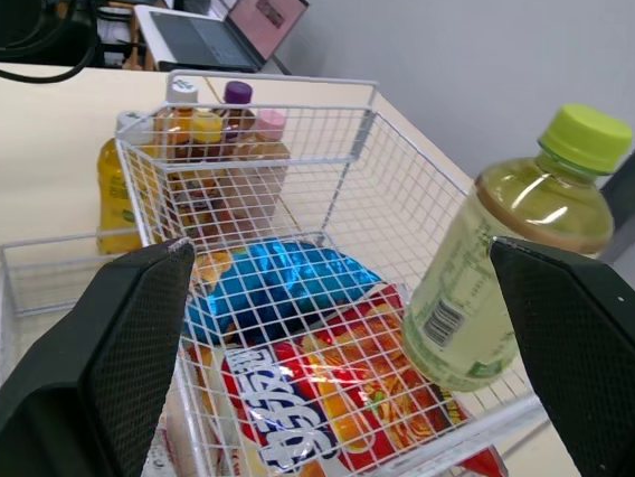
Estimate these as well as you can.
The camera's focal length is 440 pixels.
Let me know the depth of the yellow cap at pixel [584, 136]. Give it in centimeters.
16.8 cm
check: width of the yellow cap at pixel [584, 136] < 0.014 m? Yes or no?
no
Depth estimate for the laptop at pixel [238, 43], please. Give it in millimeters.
1256 mm
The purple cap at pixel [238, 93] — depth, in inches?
18.1 in
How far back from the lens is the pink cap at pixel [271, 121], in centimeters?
42.0 cm
